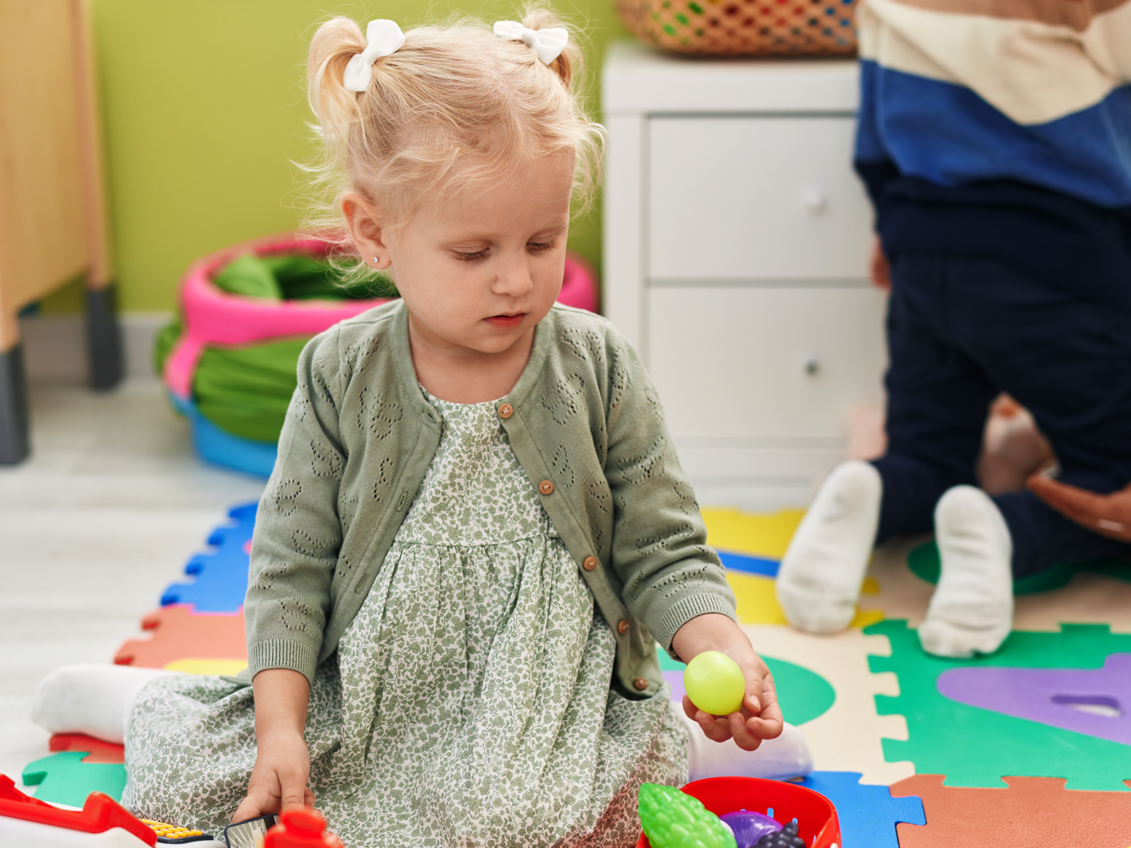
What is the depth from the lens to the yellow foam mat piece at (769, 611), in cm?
126.2
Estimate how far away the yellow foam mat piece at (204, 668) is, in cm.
114.3
